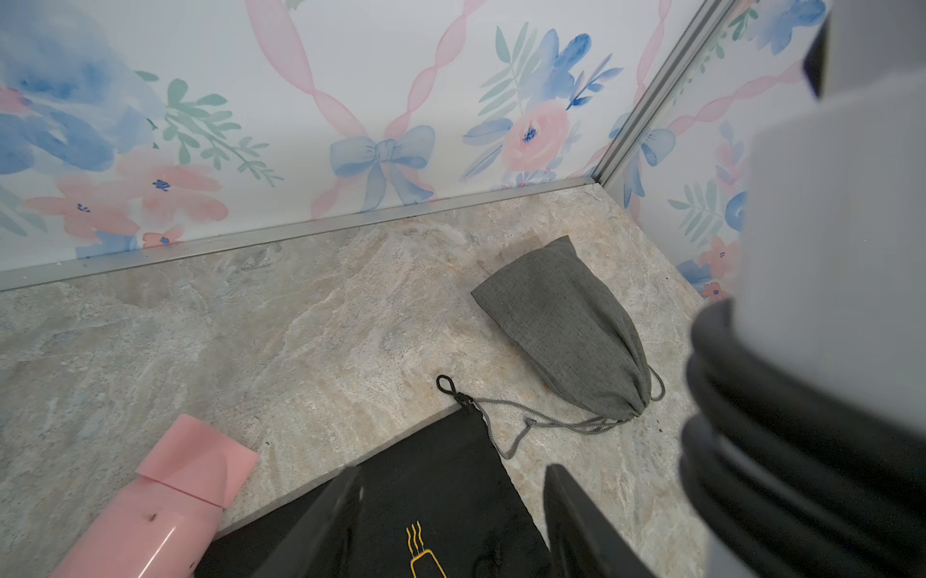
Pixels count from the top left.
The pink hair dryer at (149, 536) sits 22.3 centimeters from the gripper's fingertips.
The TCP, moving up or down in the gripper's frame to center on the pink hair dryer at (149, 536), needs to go 11.9 centimeters down.
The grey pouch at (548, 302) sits 31.0 centimeters from the gripper's fingertips.
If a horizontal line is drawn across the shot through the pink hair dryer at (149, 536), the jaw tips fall above it.
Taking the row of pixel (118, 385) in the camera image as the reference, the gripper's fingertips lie below it.
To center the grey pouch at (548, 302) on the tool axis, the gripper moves 10.9 centimeters right and 9.3 centimeters down.
